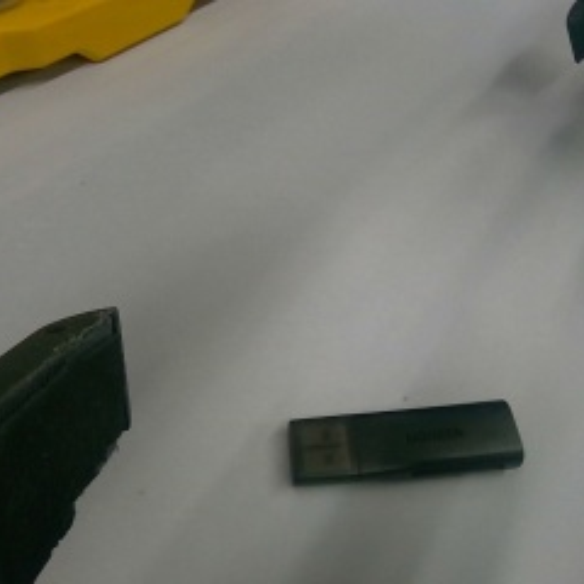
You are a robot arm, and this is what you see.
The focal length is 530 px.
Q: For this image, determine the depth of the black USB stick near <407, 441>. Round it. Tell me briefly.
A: The camera sees the black USB stick near <407, 441> at a depth of 0.14 meters.
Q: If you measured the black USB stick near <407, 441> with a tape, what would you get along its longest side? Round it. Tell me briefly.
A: Physically, the black USB stick near <407, 441> is about 0.06 meters in length.
